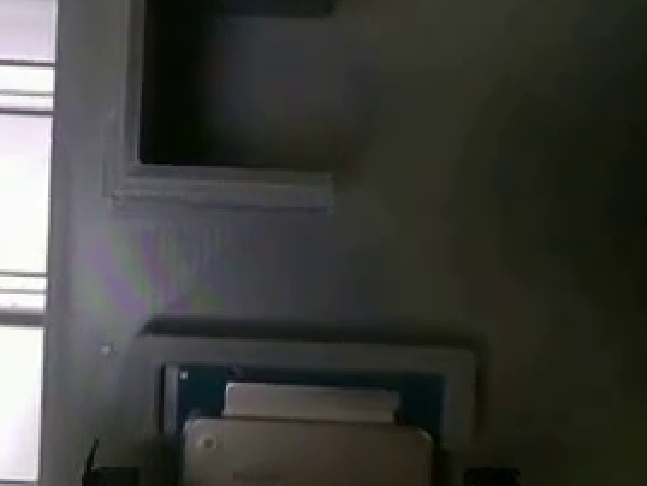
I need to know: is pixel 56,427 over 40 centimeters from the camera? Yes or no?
no

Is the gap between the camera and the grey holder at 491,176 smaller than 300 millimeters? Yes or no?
yes

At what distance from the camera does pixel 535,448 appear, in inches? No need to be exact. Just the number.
7

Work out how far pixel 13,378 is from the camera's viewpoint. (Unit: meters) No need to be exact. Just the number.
0.18

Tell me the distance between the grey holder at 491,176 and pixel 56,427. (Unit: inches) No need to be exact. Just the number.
4

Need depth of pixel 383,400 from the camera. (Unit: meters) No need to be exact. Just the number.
0.16

